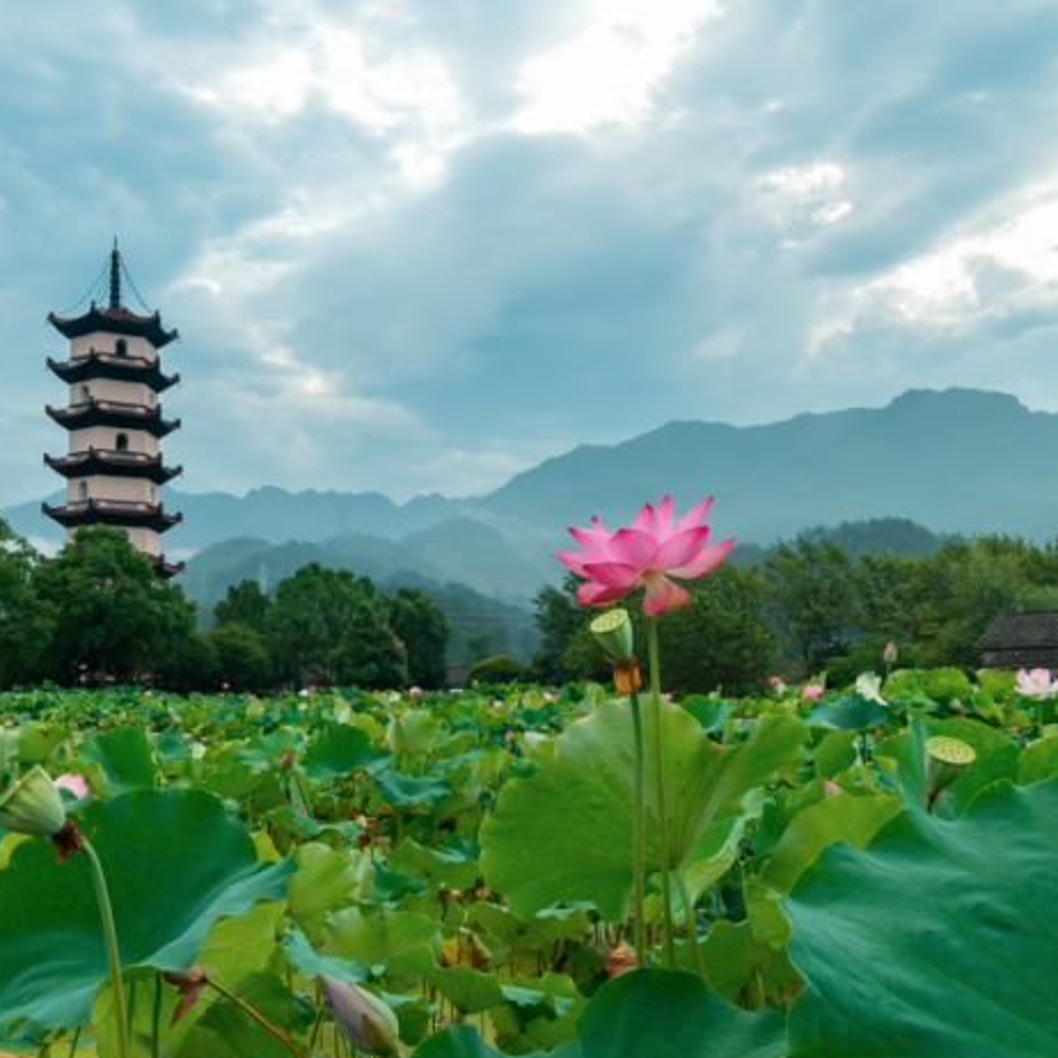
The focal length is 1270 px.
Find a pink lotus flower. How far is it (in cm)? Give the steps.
Pixel: (644, 557)
Edge pixels: (571, 569), (736, 539)
Size in pixels = sqrt((736 - 571)^2 + (569 - 539)^2) = 168 px
True size: about 21.0 cm
Depth = focal length * true size / size in pixels = 1270 * 21.0 / 168 = 158.8 cm
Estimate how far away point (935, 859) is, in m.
1.51
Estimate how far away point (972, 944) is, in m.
1.49
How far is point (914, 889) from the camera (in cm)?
150.1
